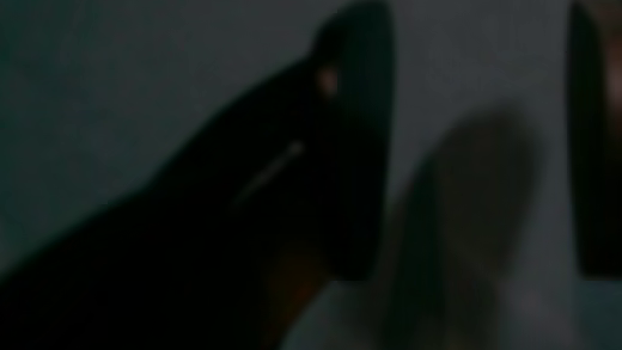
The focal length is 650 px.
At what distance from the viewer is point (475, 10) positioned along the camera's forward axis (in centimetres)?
12.9

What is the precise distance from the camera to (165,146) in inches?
6.87

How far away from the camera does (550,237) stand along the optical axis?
13.1 cm

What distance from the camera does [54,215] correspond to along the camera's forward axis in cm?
19.7

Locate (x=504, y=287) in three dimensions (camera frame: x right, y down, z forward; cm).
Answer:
(4.1, 2.5, 13.8)

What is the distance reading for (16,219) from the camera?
204 mm

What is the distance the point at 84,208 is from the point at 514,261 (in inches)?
4.44

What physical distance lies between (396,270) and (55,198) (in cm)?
9.5

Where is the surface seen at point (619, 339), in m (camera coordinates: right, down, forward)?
(0.063, 0.035, 0.128)

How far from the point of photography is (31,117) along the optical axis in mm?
193

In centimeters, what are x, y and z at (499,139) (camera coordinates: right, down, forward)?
(3.9, -0.7, 13.2)

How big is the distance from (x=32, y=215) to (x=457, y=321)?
11.8cm

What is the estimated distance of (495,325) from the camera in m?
0.141

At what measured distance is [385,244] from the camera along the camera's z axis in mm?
151

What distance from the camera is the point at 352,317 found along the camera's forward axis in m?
0.159

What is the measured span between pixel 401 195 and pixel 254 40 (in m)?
0.049
